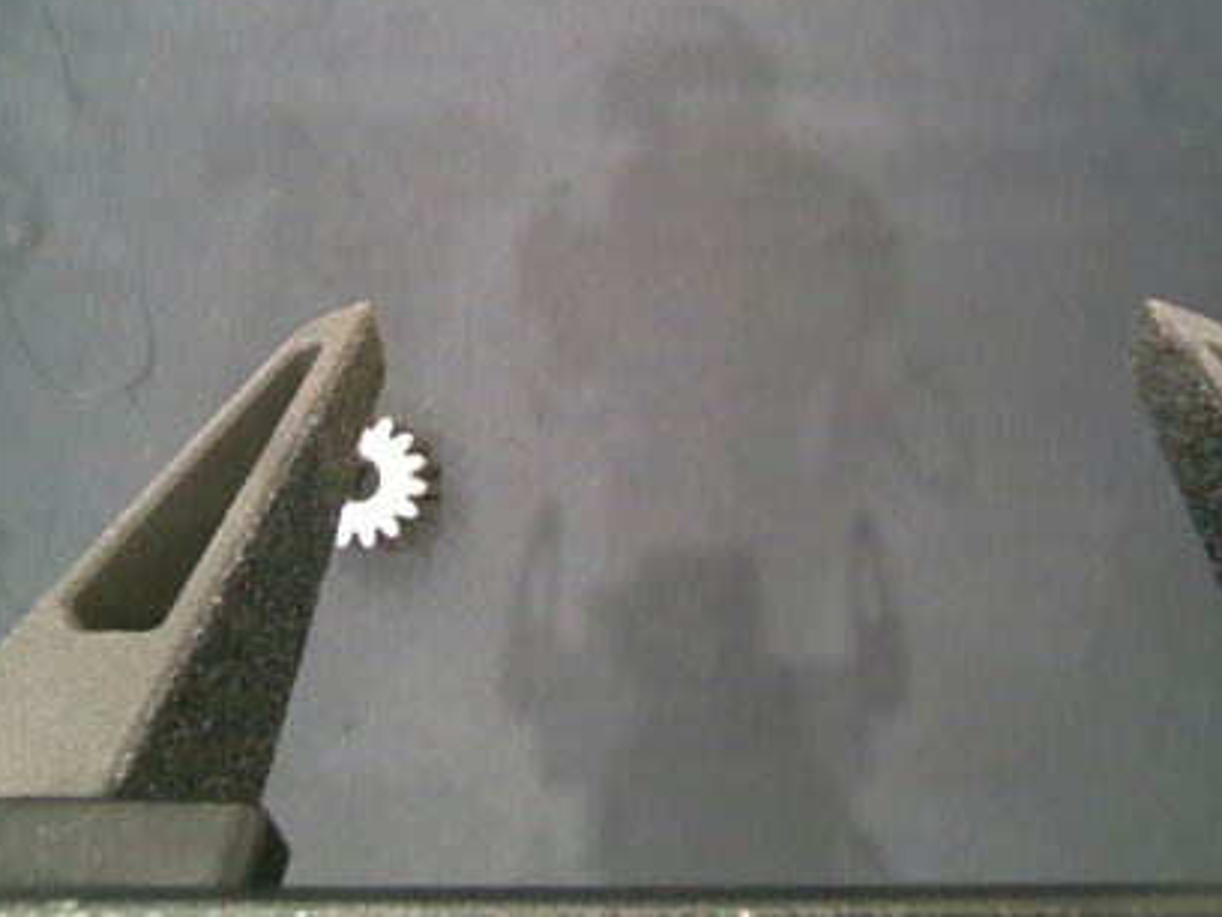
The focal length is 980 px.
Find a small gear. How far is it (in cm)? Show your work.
Position in the image: (396, 486)
Edges: (377, 545), (409, 432)
Span in the image = √((409 - 377)² + (545 - 432)²) = 117 px
Real span ≈ 3.7 cm
Distance = focal length × real span / span in the image = 980 × 3.7 / 117 = 31.0 cm
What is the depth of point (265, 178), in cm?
34.8
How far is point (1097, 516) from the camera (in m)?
0.335
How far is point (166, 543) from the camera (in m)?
0.087
